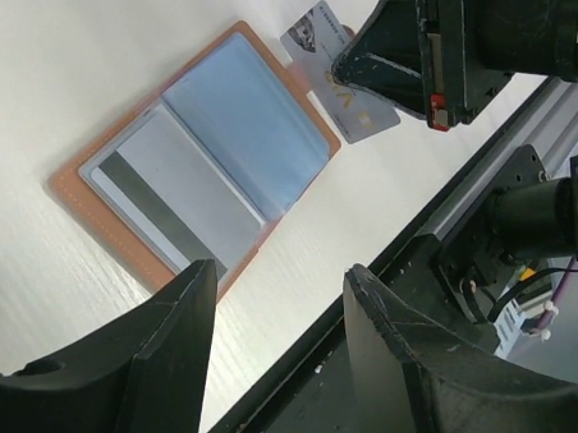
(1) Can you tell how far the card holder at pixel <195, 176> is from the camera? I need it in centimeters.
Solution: 26.8 centimeters.
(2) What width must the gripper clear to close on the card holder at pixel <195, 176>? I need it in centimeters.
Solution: 10.0 centimeters.
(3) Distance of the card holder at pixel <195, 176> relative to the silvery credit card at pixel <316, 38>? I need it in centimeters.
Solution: 11.4 centimeters.
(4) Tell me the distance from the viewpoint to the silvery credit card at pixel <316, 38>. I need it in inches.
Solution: 11.8 inches.
